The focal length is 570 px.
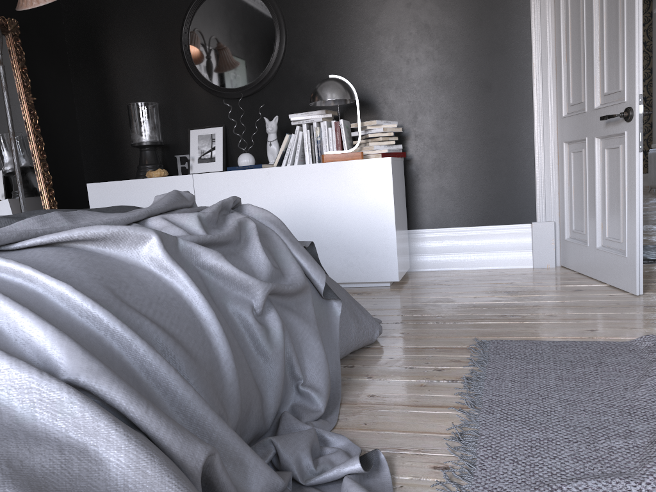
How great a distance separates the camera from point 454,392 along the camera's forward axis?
6.58 feet

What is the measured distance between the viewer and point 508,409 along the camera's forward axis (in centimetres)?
182

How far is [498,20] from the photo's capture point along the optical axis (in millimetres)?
4049

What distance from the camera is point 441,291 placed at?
3.67 m

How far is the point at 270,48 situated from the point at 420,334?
2828 mm

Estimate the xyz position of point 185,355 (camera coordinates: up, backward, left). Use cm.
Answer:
(-23, -135, 34)

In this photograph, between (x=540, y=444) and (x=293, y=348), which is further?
(x=293, y=348)

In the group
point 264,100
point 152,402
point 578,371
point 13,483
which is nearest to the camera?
point 13,483

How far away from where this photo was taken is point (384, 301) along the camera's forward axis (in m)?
3.51

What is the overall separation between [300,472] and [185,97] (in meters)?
4.01

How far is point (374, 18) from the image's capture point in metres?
4.28

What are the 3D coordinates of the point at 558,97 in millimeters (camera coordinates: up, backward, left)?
(1122, -3990, -1618)

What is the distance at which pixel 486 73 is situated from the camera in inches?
162

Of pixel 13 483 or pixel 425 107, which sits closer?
pixel 13 483

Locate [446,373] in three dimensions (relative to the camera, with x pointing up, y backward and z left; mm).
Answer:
(-449, -2191, -456)

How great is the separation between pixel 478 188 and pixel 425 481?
3143 millimetres

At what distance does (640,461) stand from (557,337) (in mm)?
1131

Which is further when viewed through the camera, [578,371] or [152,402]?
[578,371]

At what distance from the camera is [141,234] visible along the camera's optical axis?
60.8 inches

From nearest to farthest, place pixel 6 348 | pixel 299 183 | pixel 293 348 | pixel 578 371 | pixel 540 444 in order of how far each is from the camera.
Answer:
pixel 6 348 < pixel 540 444 < pixel 293 348 < pixel 578 371 < pixel 299 183

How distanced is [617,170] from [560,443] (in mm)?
2228

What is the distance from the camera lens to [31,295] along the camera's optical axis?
1167mm

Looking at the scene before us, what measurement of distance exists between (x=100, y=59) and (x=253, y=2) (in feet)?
4.92
